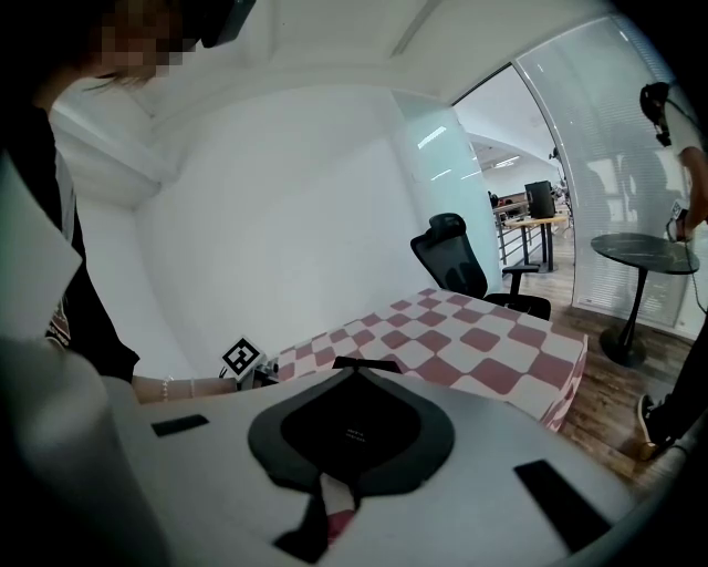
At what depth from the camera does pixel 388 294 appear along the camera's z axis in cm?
129.2

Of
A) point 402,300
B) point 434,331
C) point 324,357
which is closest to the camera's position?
point 434,331

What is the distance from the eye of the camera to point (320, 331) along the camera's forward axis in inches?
46.44

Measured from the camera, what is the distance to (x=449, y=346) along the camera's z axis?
0.355 meters

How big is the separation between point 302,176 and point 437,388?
4.174 feet

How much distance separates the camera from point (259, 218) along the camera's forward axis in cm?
96.2

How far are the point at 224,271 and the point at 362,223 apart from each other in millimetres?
1011

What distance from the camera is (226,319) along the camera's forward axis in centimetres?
98.2

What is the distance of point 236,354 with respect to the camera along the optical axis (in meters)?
0.230

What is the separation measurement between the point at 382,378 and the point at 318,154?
135.4cm

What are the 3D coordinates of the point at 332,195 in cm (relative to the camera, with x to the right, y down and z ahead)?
(-16.0, -61.0, 107.1)

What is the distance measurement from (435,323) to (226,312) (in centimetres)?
124.4

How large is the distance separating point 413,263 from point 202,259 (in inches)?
61.13

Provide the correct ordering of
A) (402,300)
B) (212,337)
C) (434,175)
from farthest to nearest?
(434,175), (212,337), (402,300)

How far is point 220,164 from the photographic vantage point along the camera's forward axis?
0.811 metres

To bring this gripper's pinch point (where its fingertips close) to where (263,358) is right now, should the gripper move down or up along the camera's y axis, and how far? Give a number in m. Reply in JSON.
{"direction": "down", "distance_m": 0.071}

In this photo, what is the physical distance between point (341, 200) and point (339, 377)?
3.899 ft

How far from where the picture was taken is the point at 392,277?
1.282 metres

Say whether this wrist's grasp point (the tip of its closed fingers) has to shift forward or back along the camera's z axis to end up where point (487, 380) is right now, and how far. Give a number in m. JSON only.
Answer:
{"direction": "forward", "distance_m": 0.126}

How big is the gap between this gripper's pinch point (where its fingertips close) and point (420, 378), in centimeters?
27.9

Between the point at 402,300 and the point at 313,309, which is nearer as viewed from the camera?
the point at 402,300

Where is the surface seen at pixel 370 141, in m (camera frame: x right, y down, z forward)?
(0.112, -1.113, 1.071)

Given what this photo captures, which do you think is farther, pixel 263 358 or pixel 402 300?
pixel 402 300

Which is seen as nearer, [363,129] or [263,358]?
[263,358]

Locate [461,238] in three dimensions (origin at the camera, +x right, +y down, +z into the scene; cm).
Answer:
(74.0, -31.5, 103.2)

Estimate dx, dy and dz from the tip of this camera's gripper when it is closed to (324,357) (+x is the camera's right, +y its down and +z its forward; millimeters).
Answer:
(-89, 174, 382)

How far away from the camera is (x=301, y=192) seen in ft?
3.316
